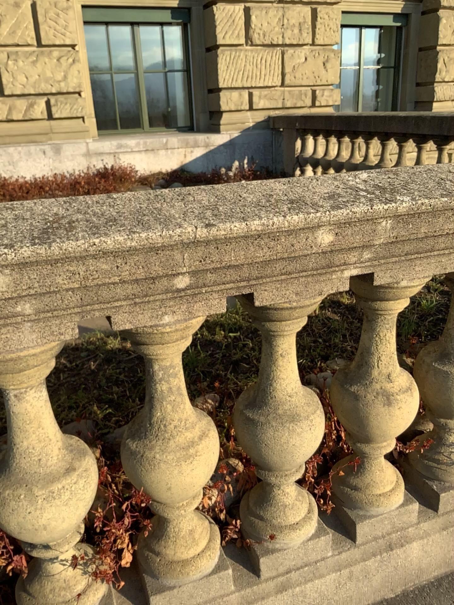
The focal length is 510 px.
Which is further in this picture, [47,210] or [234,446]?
[234,446]

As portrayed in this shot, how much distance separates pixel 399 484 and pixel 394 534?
12 cm

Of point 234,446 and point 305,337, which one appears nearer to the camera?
point 234,446

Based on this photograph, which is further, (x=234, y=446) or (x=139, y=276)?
(x=234, y=446)

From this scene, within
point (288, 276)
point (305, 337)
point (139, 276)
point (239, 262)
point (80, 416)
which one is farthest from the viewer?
point (305, 337)

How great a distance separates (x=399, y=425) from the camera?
3.82 feet

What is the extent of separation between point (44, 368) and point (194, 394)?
879 mm

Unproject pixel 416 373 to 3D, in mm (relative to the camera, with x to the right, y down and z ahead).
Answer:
(630, 257, 1680)

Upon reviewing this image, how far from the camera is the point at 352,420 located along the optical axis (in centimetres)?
117

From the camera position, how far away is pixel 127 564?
3.53 ft

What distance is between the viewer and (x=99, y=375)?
1.84 m

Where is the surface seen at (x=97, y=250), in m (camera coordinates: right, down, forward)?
(-0.18, -0.06, 0.69)

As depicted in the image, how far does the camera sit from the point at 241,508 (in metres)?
1.21

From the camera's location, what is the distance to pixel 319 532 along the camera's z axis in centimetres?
122

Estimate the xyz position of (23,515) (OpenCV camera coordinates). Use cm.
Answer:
(-36, 39, 90)

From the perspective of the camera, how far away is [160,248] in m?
0.73

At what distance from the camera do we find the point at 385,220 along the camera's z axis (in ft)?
2.79

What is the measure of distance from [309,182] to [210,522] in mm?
802

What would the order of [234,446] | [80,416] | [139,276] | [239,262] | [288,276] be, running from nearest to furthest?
[139,276] → [239,262] → [288,276] → [234,446] → [80,416]

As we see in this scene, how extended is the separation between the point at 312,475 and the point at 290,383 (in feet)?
1.10

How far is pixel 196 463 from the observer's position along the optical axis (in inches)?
39.1

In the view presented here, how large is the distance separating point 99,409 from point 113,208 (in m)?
1.01

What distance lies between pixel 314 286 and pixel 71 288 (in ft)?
1.45
